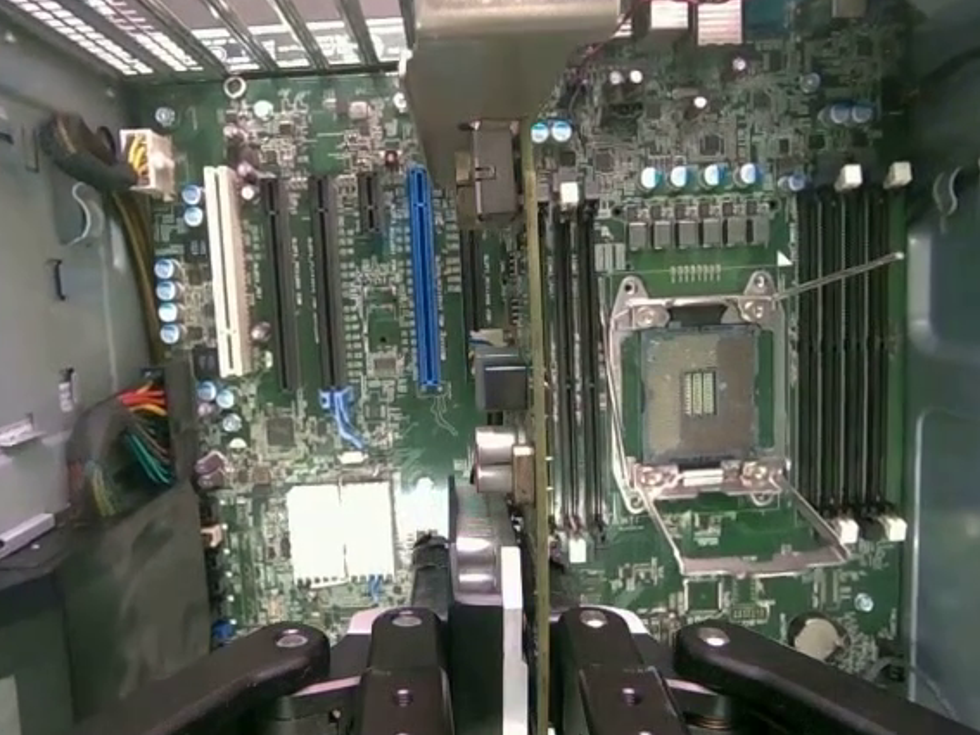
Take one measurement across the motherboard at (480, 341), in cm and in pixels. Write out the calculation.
Physical size ≈ 30.5 cm
Opposite edges: (190, 352), (900, 327)
Size in pixels = √((900 - 190)² + (352 - 327)²) = 710 px
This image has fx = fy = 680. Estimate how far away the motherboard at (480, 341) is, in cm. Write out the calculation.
Distance = focal length · physical size / size in pixels = 680 · 30.5 / 710 = 29.2 cm
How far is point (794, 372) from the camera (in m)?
0.293
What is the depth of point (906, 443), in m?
0.294
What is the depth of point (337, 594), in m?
0.303
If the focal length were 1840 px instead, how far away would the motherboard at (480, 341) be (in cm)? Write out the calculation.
Distance = focal length · physical size / size in pixels = 1840 · 30.5 / 710 = 79.0 cm
